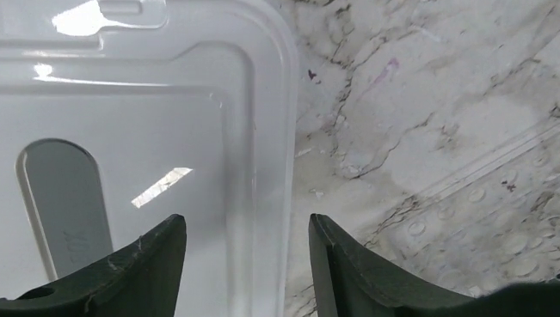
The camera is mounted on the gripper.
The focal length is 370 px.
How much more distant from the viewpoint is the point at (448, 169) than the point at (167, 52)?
56 millimeters
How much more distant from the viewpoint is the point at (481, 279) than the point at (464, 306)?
206 millimeters
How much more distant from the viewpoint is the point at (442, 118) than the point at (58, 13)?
52 millimeters
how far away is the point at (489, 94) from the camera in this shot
193 millimeters
